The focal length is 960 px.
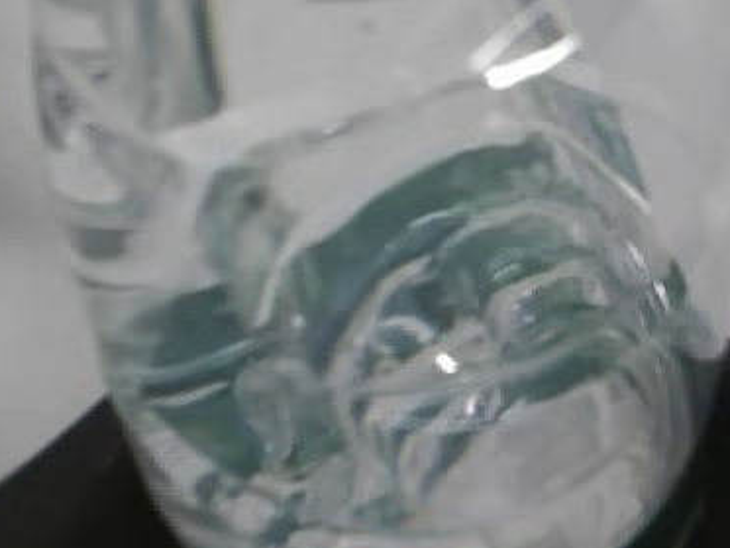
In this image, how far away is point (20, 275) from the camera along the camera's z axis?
8.77 inches

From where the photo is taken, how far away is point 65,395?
0.229 meters

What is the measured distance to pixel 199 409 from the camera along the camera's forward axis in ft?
0.368

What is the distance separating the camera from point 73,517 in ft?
0.276

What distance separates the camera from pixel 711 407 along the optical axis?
9.9cm

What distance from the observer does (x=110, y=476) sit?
0.297ft

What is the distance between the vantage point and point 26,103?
9.03 inches

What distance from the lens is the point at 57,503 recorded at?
0.283ft

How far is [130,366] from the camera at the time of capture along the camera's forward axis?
22.9 cm
